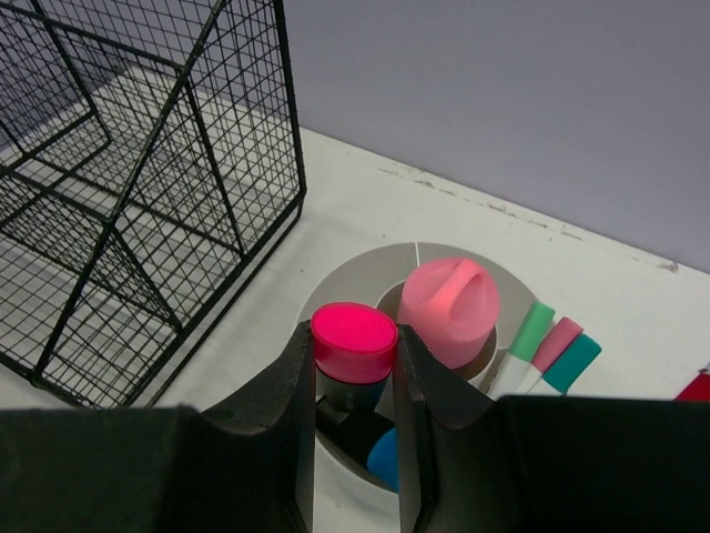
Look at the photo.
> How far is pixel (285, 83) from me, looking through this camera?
29.2 cm
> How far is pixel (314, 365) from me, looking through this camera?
11.7 cm
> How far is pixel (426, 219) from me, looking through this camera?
40.9 cm
